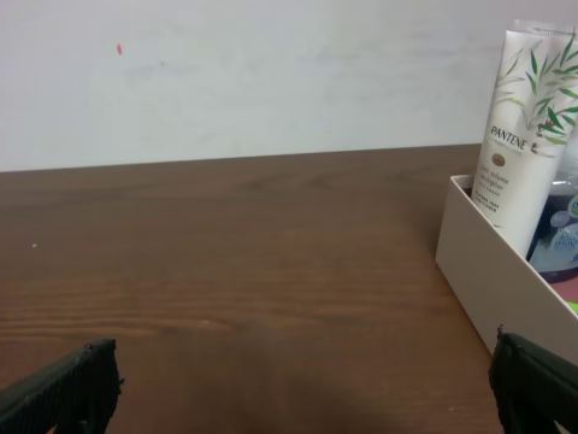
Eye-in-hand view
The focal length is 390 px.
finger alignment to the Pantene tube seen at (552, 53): right: 15.3 cm, up: 5.8 cm
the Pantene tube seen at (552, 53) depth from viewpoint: 23.1 cm
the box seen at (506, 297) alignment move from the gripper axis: right: 13.9 cm, down: 8.7 cm
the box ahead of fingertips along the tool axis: 13.6 cm
